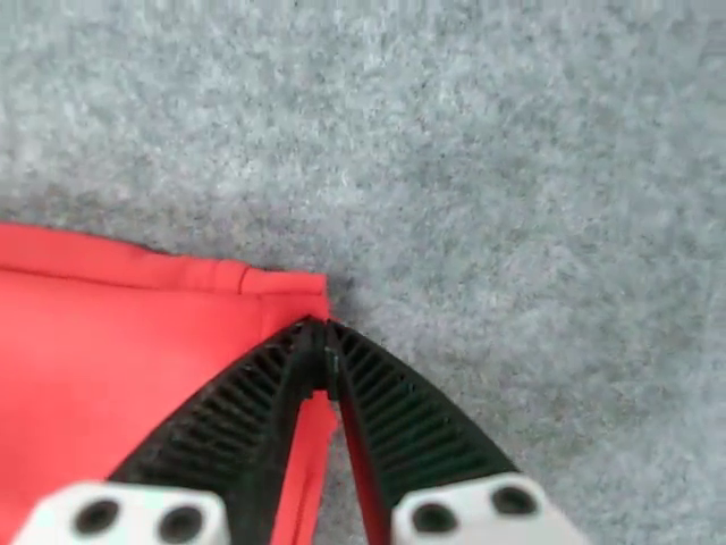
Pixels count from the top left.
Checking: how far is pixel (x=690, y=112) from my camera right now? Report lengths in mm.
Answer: Roughly 123 mm.
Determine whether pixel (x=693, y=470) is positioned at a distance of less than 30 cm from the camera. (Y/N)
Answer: Y.
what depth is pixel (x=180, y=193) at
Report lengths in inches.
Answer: Looks like 5.0 in.
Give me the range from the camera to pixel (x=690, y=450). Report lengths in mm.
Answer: The camera is 156 mm from pixel (x=690, y=450).
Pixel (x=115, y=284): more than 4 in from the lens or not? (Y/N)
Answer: Y.
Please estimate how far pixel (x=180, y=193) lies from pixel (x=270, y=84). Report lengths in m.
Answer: Roughly 0.034 m in a straight line.
